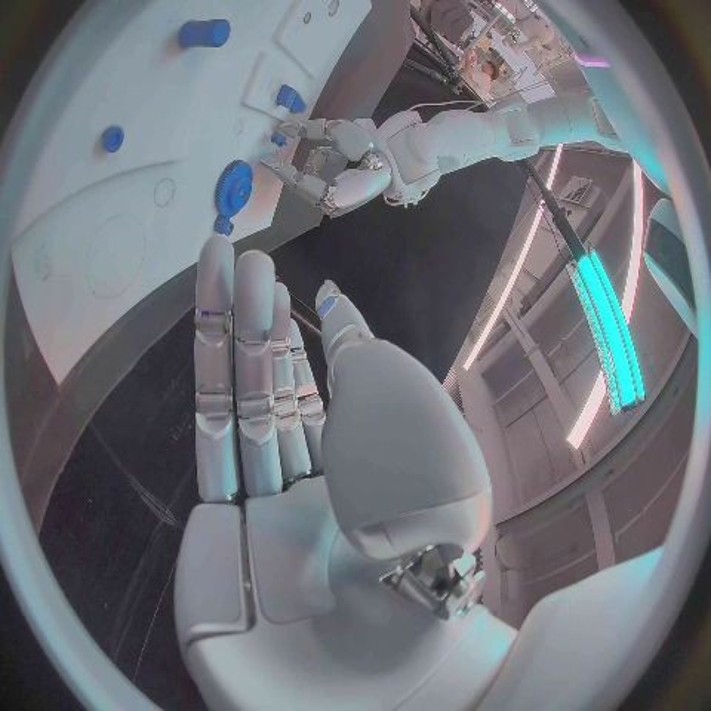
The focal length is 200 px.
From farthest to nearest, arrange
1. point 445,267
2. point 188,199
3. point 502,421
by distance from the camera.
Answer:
point 502,421, point 445,267, point 188,199

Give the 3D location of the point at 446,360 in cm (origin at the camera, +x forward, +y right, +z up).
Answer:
(112.4, 59.4, -2.8)

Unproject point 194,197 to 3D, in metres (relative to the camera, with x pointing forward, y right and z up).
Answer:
(0.151, -0.163, 0.134)

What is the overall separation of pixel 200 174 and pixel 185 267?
0.097 metres

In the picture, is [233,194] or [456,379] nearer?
[233,194]

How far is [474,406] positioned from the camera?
179.4 centimetres

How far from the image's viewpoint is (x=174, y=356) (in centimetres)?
62.5

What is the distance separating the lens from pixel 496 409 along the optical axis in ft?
6.867

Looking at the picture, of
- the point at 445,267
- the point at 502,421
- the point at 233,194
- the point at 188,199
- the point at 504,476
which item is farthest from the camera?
the point at 502,421

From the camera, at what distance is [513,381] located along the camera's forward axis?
202.9 cm

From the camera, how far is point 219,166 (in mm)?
158

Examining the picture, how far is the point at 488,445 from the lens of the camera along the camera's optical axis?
153.4 cm

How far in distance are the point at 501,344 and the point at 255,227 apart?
305.8 centimetres

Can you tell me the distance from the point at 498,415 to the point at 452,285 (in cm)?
194.8

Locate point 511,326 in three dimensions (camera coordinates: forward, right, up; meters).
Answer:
(2.048, 2.090, 0.290)

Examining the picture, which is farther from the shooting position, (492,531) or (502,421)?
(502,421)

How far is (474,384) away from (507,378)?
0.579 metres

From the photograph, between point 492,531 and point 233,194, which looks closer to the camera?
point 233,194

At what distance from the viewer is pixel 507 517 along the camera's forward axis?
111.4 cm

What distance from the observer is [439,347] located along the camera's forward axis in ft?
3.588

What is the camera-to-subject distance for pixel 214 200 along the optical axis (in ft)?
0.596

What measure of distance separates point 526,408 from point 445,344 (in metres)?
1.720

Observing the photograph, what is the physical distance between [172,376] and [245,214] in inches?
26.09
